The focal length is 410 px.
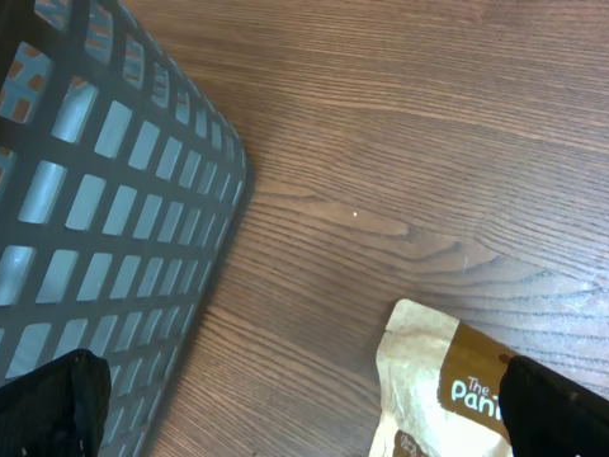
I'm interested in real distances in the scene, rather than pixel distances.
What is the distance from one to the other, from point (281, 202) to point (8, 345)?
229 mm

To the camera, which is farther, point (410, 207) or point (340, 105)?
point (340, 105)

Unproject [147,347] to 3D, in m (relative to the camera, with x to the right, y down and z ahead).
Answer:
(-0.107, 0.081, 0.279)

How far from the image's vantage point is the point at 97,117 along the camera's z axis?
0.175 metres

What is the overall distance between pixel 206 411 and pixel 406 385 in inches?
7.25

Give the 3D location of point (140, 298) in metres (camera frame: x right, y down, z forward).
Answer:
(-0.101, 0.043, 0.251)

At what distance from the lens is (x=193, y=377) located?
36.5 centimetres

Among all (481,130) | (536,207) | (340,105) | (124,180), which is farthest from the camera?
(340,105)

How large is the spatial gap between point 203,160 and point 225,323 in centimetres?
15.9

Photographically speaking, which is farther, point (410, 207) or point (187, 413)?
point (187, 413)

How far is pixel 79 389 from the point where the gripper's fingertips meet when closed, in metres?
0.047

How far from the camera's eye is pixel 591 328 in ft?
0.899

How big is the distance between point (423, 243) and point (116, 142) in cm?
22.5

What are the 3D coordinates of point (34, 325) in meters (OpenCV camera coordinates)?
(-0.121, 0.043, 0.182)

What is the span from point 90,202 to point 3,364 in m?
0.078

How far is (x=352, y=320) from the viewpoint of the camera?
0.326 metres

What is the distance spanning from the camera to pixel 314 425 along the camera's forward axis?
1.064ft

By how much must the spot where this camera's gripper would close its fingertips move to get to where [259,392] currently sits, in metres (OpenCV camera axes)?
(-0.036, 0.103, 0.248)

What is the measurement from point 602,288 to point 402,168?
0.525ft

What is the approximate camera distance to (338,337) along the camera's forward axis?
0.328m

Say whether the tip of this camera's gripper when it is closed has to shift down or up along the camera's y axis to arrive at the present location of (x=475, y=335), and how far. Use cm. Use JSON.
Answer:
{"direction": "down", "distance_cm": 3.8}

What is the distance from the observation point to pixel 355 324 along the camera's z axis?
0.325m

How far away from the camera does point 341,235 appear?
339mm

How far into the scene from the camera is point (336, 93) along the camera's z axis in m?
0.360

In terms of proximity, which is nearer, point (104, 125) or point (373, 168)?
point (104, 125)

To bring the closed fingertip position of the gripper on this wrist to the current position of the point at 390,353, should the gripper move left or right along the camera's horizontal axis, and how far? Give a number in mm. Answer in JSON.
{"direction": "right", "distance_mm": 60}

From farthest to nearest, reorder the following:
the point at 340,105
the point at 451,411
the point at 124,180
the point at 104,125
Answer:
the point at 340,105 → the point at 451,411 → the point at 124,180 → the point at 104,125
